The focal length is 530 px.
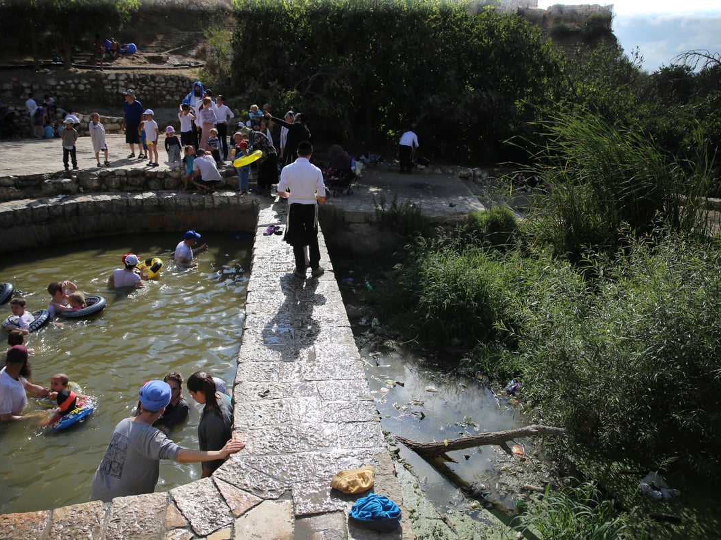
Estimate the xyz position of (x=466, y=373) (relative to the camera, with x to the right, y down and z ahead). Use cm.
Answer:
(137, 135, 695)

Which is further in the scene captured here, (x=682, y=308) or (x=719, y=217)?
(x=719, y=217)

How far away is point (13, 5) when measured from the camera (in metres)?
18.8

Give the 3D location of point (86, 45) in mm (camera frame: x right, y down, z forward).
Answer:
(-11990, -9813, 22836)

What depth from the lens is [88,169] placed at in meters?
12.0

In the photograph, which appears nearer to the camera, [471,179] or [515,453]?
[515,453]

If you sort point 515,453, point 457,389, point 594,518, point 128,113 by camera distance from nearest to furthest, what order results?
point 594,518 < point 515,453 < point 457,389 < point 128,113

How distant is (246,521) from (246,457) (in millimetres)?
606

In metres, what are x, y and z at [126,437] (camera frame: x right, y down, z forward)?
(-1.77, 1.27, 3.96)

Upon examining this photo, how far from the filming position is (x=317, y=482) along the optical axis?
12.3 ft

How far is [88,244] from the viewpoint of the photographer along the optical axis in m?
11.0

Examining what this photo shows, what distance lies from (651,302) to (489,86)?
37.1 ft

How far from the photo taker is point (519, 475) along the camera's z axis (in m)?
5.11

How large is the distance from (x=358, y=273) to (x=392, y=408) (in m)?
4.05

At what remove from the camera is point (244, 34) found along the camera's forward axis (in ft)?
48.4

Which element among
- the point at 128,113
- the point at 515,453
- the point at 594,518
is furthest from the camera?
the point at 128,113

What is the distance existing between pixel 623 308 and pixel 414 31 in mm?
11623

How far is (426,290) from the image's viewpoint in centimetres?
786

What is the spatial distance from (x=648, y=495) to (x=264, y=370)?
3.52 m

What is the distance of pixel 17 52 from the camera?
21.7m

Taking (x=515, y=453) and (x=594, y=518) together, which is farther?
(x=515, y=453)

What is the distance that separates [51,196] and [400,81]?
9314mm

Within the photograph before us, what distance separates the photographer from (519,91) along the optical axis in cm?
1520
